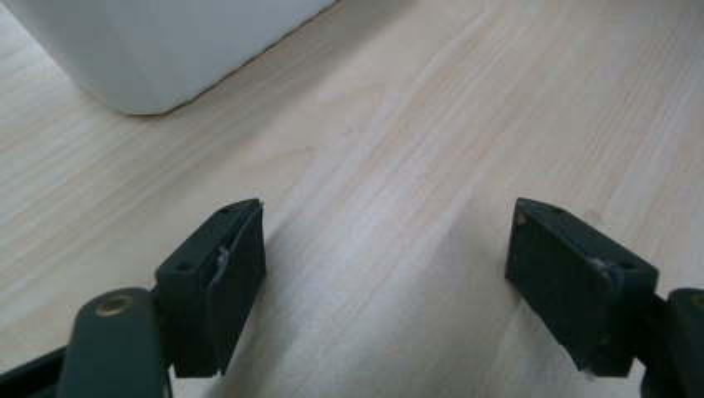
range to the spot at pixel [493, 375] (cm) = 9.4
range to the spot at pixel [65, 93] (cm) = 14.2
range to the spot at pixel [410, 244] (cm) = 11.2
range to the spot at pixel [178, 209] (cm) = 11.7
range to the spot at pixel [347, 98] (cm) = 14.1
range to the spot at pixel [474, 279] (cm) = 10.6
